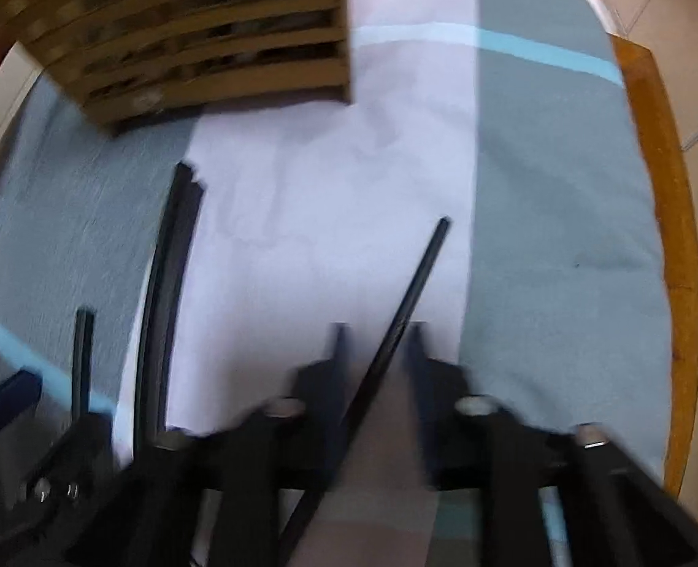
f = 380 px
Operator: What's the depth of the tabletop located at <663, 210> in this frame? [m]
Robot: 0.133 meters
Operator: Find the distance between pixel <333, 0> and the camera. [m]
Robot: 0.100 meters
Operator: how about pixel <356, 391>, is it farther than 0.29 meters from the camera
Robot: no
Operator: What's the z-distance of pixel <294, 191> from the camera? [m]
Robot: 0.147 meters
